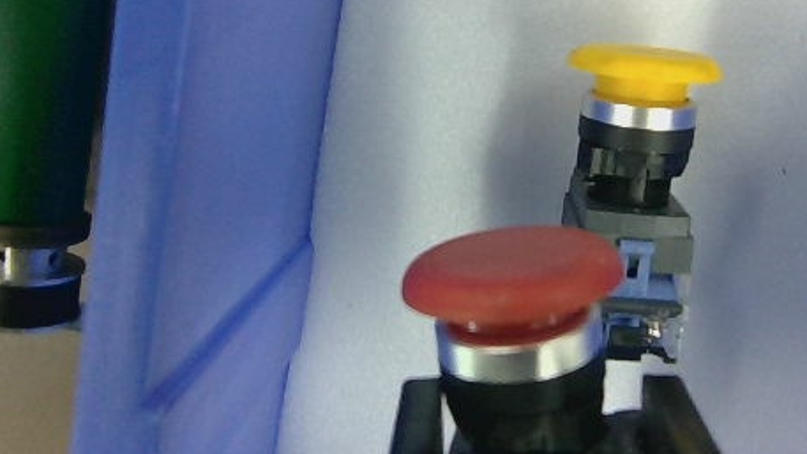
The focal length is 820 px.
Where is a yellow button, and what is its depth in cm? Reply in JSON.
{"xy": [650, 76], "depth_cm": 19.5}
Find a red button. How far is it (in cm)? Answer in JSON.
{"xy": [495, 279], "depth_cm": 14.7}
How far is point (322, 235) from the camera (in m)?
0.240
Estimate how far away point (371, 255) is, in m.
0.240
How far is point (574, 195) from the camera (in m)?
0.217
